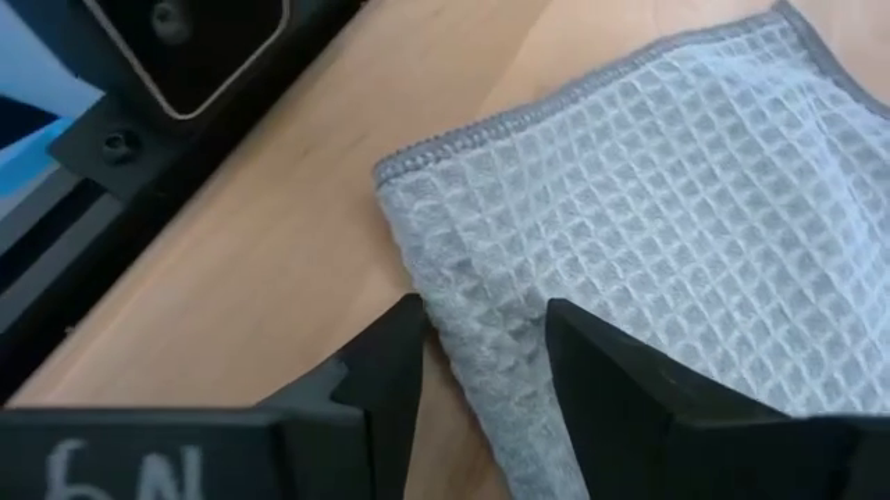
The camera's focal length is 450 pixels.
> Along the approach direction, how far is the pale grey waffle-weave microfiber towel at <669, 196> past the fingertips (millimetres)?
27 millimetres from the fingertips.
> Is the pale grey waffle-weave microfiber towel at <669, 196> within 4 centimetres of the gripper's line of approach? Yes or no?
no
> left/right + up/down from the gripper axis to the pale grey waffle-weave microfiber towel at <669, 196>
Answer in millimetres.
Move the gripper 52 millimetres to the right and 26 millimetres up.
